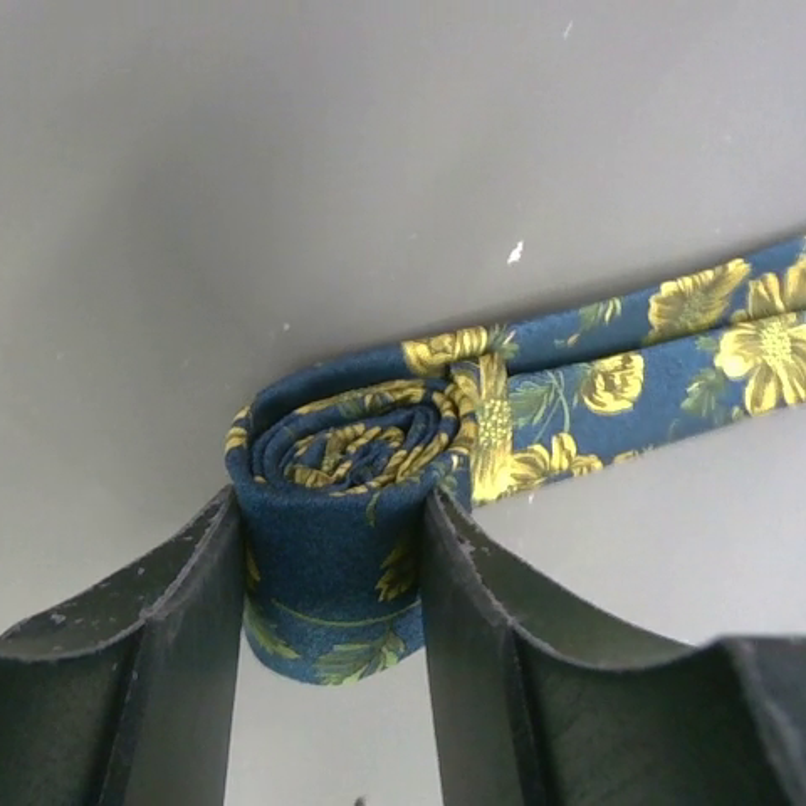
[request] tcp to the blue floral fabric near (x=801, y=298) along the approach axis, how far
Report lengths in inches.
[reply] That'd be 3.6 in.
